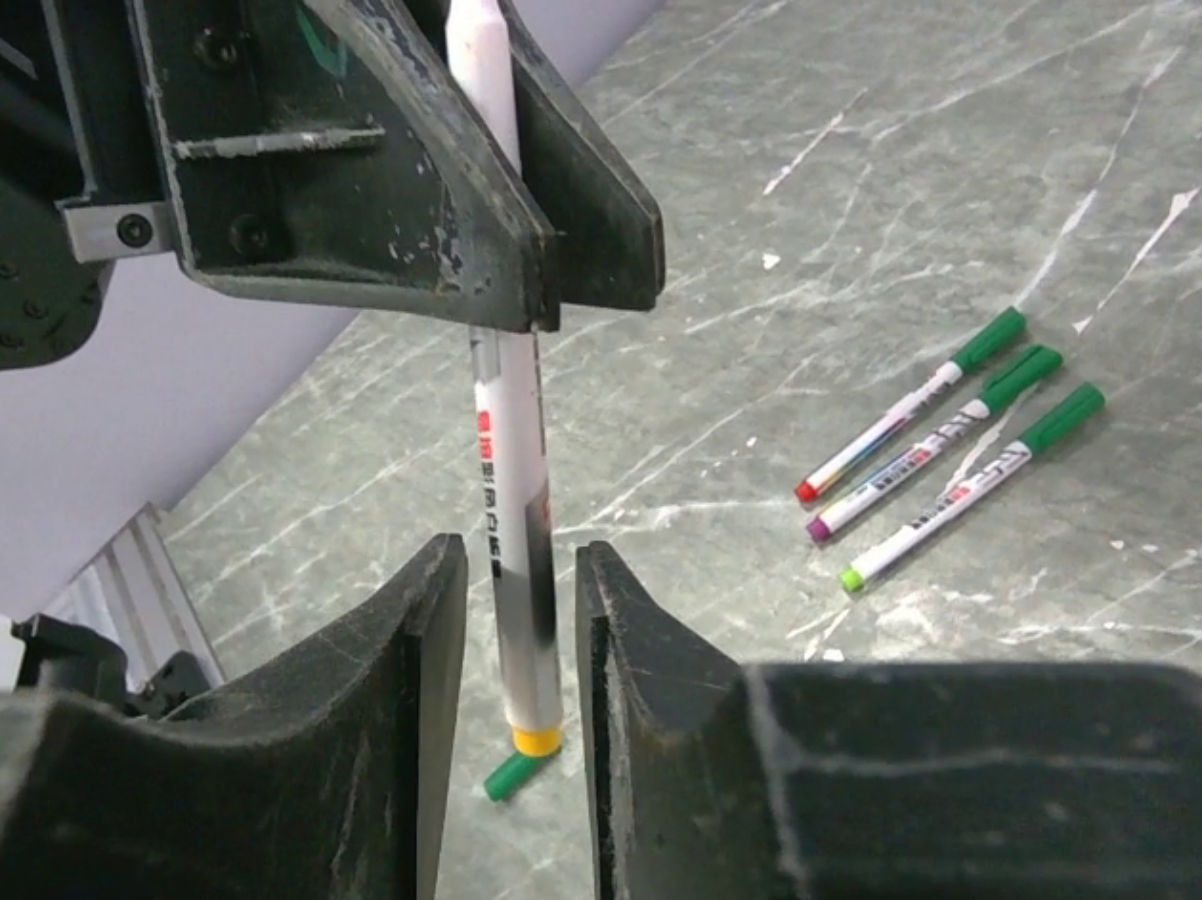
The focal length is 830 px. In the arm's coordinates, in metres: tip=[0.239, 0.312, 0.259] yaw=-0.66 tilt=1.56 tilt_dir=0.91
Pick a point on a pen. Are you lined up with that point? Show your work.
Pen: pixel (513, 497)
Going straight down, the gripper lands at: (844, 867)
Gap right in the image: about 0.011 m, ignoring height (the point only appears left of the landing spot because of the viewpoint)
Gap up in the image: about -0.004 m
Image right, in the arm's axes = (cos(yaw), sin(yaw)) = (cos(-0.66), sin(-0.66)) = (0.790, -0.613)
Image up, in the arm's axes = (-sin(yaw), cos(yaw)) = (0.613, 0.790)
Move = gap right * image right + gap up * image up = 0.011 * (0.790, -0.613) + (-0.004) * (0.613, 0.790) = (0.006, -0.010) m
New position = tip + move = (0.239, 0.312) + (0.006, -0.010) = (0.245, 0.302) m
Distance to move = sqrt(0.006^2 + (-0.010)^2) = 0.012 m
Lined up (within 0.02 m)? 0.012 < 0.02, so yes
